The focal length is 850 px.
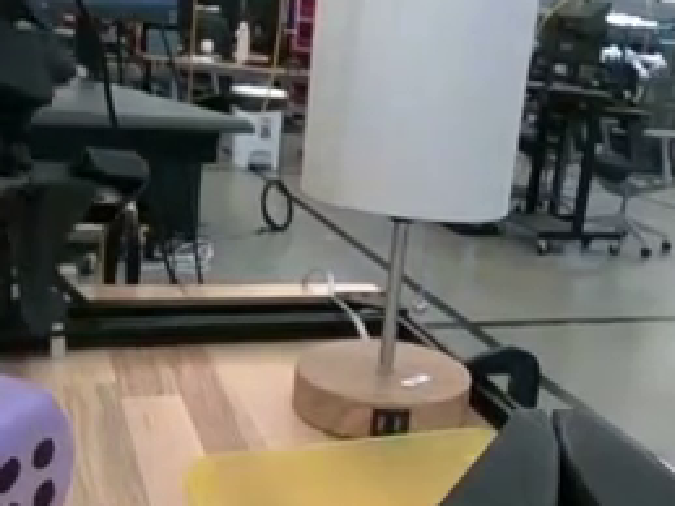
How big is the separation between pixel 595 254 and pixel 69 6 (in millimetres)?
4200

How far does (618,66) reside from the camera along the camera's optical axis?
16.660 ft

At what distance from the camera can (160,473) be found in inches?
22.29

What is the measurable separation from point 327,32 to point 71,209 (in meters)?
0.213

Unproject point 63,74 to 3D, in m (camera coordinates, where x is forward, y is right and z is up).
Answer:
(0.455, -0.133, 0.088)

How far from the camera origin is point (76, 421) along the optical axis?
629 mm

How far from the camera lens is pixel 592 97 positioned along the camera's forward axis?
4885mm

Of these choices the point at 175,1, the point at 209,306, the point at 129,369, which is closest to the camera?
the point at 129,369

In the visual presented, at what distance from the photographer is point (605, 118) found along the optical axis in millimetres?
5098

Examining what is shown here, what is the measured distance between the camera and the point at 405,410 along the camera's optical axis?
0.620m

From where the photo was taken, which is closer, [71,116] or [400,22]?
[400,22]

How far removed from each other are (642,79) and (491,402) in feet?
16.035

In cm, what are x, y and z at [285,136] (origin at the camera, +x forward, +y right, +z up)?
(565.0, -30.8, 74.0)

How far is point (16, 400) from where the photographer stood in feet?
1.553

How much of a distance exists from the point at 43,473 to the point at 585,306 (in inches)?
144.63

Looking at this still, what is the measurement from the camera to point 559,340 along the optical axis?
3.427 m

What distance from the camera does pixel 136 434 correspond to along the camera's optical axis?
0.617 metres

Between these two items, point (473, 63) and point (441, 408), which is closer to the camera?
point (473, 63)

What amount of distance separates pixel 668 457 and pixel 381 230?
248.7cm

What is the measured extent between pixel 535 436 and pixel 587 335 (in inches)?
141.95

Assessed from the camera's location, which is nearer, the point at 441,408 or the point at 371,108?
the point at 371,108

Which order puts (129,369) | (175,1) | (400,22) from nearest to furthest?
1. (400,22)
2. (129,369)
3. (175,1)

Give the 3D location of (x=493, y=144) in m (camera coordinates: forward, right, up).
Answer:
(0.579, 0.108, 0.074)
